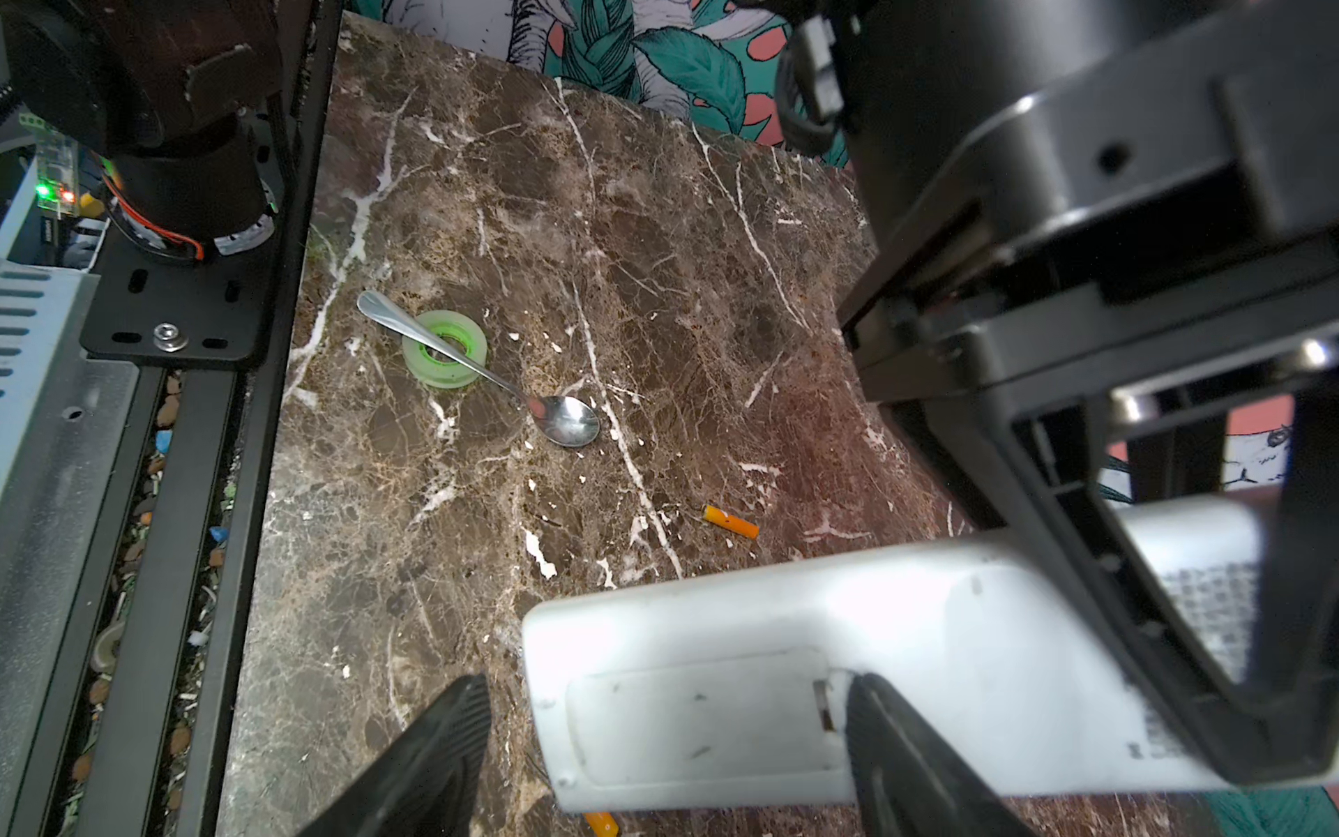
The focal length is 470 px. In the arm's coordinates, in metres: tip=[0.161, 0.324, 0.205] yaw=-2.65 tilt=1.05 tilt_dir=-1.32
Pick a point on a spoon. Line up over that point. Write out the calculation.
Spoon: pixel (565, 416)
Where the gripper would land: (637, 704)
Gap right in the picture ≈ 0.003 m
Gap up in the picture ≈ 0.164 m
Picture right, in the arm's axes = (cos(yaw), sin(yaw)) = (cos(-2.65), sin(-2.65)) = (-0.882, -0.472)
Picture up, in the arm's axes = (-sin(yaw), cos(yaw)) = (0.472, -0.882)
Move = gap right × picture right + gap up × picture up = 0.003 × (-0.882, -0.472) + 0.164 × (0.472, -0.882) = (0.075, -0.146) m
New position = tip + move = (0.161, 0.324) + (0.075, -0.146) = (0.236, 0.178) m
Distance to move = √(0.075² + (-0.146)²) = 0.164 m
Already lined up (within 0.02 m)? 0.164 ≥ 0.02, so no
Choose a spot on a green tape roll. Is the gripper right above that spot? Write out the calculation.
Green tape roll: pixel (439, 373)
Where the gripper would land: (637, 704)
Gap right in the picture ≈ -0.077 m
Gap up in the picture ≈ 0.182 m
Picture right, in the arm's axes = (cos(yaw), sin(yaw)) = (cos(-2.65), sin(-2.65)) = (-0.882, -0.472)
Picture up, in the arm's axes = (-sin(yaw), cos(yaw)) = (0.472, -0.882)
Move = gap right × picture right + gap up × picture up = -0.077 × (-0.882, -0.472) + 0.182 × (0.472, -0.882) = (0.154, -0.124) m
New position = tip + move = (0.161, 0.324) + (0.154, -0.124) = (0.315, 0.200) m
Distance to move = √(0.154² + (-0.124)²) = 0.198 m
Lined up (within 0.02 m)? 0.198 ≥ 0.02, so no
